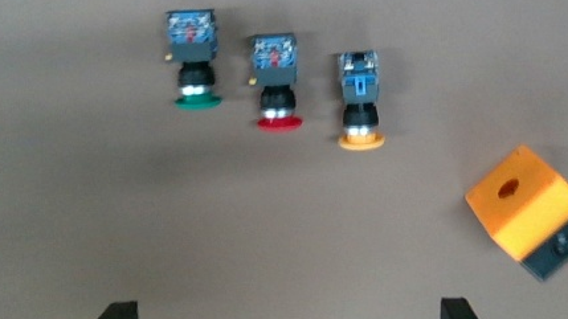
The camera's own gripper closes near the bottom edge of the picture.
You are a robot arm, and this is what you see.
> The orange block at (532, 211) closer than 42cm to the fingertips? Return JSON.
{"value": true}
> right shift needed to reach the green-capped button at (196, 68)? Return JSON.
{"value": false}
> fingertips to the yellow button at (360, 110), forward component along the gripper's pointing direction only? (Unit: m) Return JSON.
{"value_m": 0.259}
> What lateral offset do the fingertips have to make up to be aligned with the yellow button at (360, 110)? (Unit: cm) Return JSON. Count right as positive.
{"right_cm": 4.4}
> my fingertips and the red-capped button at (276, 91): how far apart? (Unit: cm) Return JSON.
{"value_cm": 26.4}
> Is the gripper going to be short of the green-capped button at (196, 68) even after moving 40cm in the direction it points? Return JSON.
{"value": false}
